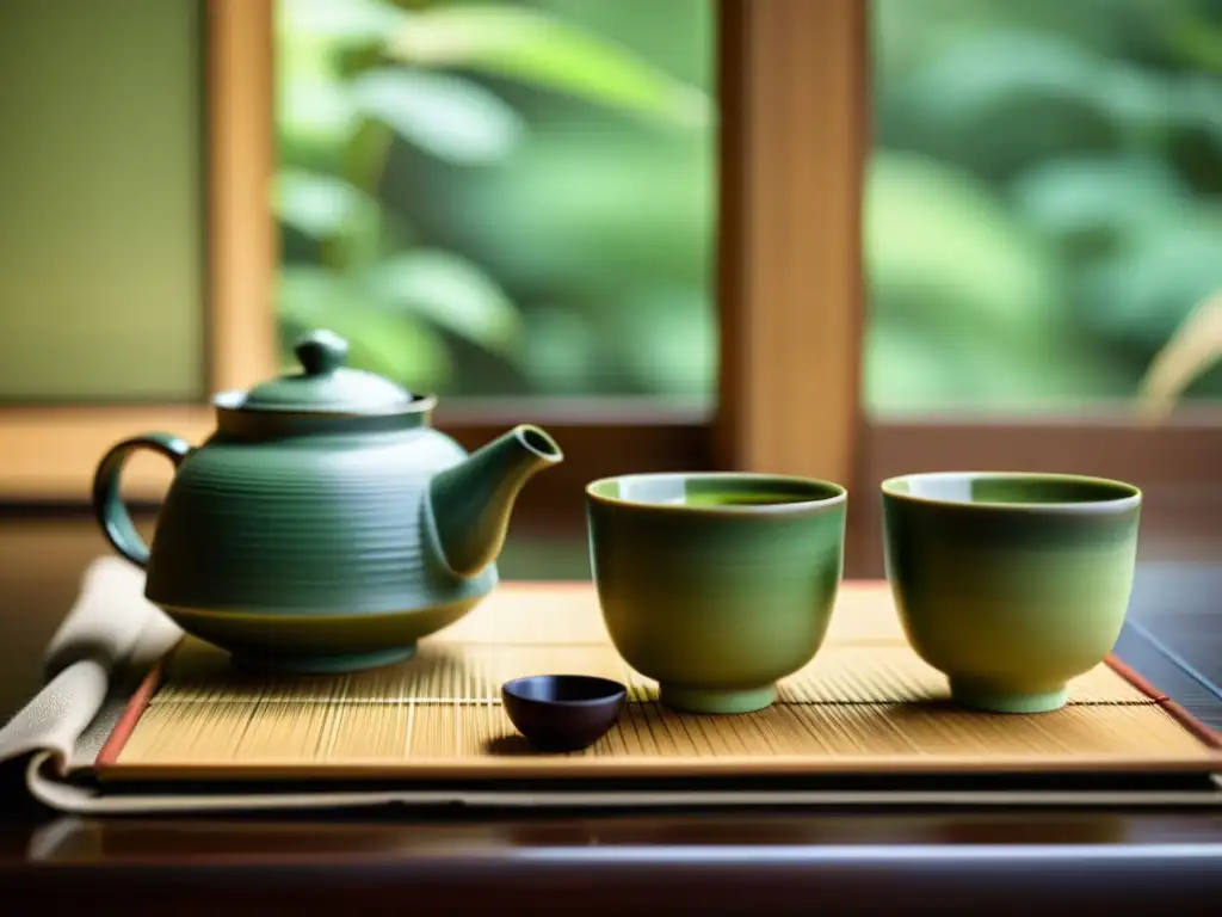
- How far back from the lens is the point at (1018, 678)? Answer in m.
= 0.754
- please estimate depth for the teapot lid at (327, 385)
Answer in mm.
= 828
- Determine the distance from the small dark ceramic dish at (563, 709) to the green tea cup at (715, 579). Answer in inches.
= 2.7
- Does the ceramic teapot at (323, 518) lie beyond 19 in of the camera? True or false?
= True.
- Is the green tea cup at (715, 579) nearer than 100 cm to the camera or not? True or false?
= True.
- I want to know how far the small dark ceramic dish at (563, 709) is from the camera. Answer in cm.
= 70.7
